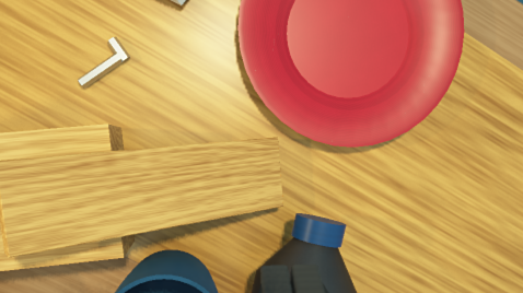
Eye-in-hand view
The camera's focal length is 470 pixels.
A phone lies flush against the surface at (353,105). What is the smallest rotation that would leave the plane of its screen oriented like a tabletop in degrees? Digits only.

30

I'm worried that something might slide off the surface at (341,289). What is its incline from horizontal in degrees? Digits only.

46

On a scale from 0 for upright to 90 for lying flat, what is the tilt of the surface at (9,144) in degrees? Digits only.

90

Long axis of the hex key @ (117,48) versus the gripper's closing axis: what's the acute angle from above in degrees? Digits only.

34

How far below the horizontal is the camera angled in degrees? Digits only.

82

